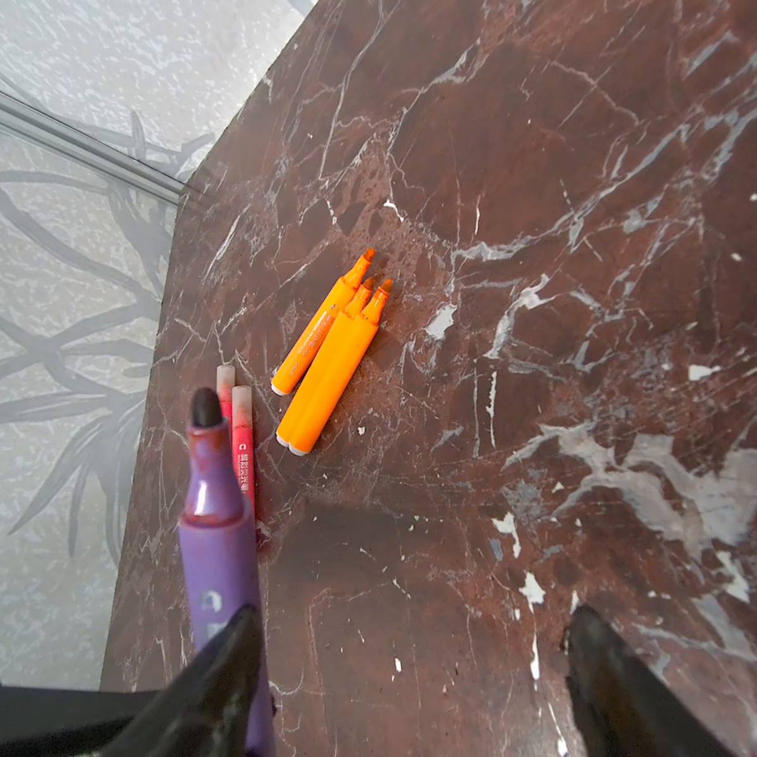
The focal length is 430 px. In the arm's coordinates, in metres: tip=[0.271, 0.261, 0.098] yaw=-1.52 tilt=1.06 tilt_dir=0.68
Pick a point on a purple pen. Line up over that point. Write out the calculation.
Purple pen: at (216, 527)
Going straight down, the gripper lands at: (581, 587)
Offset right in the image: about -0.017 m
Offset up in the image: about 0.020 m
Image right, in the arm's axes = (cos(yaw), sin(yaw)) = (cos(-1.52), sin(-1.52)) = (0.051, -0.999)
Image up, in the arm's axes = (-sin(yaw), cos(yaw)) = (0.999, 0.051)
Move = offset right * image right + offset up * image up = -0.017 * (0.051, -0.999) + 0.020 * (0.999, 0.051) = (0.019, 0.018) m
New position = tip + move = (0.271, 0.261) + (0.019, 0.018) = (0.290, 0.279) m
Length of the move = sqrt(0.019^2 + 0.018^2) = 0.026 m
Lined up before the move (within 0.02 m)? 0.026 >= 0.02, so no
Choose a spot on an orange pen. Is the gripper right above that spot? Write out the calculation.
Orange pen: at (296, 364)
Going straight down, the gripper lands at: (581, 587)
Offset right in the image: about -0.181 m
Offset up in the image: about 0.123 m
Image right, in the arm's axes = (cos(yaw), sin(yaw)) = (cos(-1.52), sin(-1.52)) = (0.051, -0.999)
Image up, in the arm's axes = (-sin(yaw), cos(yaw)) = (0.999, 0.051)
Move = offset right * image right + offset up * image up = -0.181 * (0.051, -0.999) + 0.123 * (0.999, 0.051) = (0.114, 0.187) m
New position = tip + move = (0.271, 0.261) + (0.114, 0.187) = (0.385, 0.448) m
Length of the move = sqrt(0.114^2 + 0.187^2) = 0.219 m
Lined up (within 0.02 m)? 0.219 >= 0.02, so no
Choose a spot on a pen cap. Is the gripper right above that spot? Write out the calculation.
Pen cap: at (241, 395)
Going straight down, the gripper lands at: (581, 587)
Offset right in the image: about -0.268 m
Offset up in the image: about 0.121 m
Image right, in the arm's axes = (cos(yaw), sin(yaw)) = (cos(-1.52), sin(-1.52)) = (0.051, -0.999)
Image up, in the arm's axes = (-sin(yaw), cos(yaw)) = (0.999, 0.051)
Move = offset right * image right + offset up * image up = -0.268 * (0.051, -0.999) + 0.121 * (0.999, 0.051) = (0.107, 0.274) m
New position = tip + move = (0.271, 0.261) + (0.107, 0.274) = (0.378, 0.535) m
Length of the move = sqrt(0.107^2 + 0.274^2) = 0.294 m
Lined up (within 0.02 m)? 0.294 >= 0.02, so no
